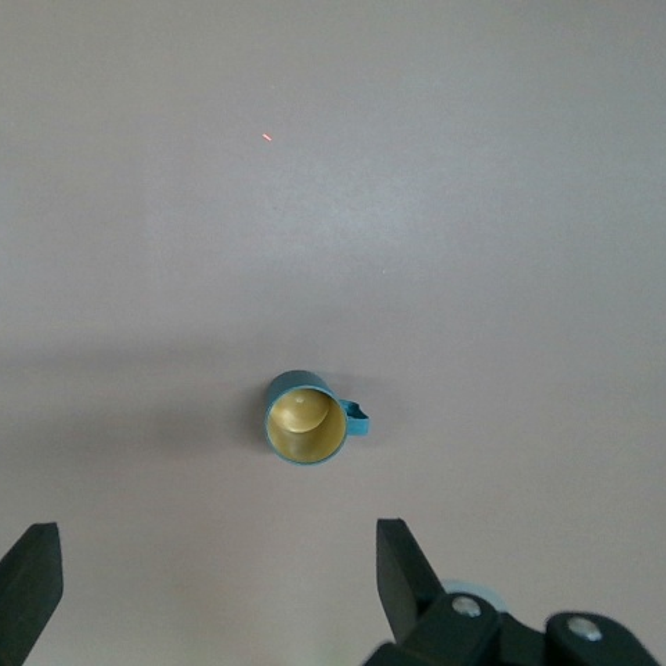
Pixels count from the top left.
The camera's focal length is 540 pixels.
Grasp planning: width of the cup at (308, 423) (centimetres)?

9.1

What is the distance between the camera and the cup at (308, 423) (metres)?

0.614

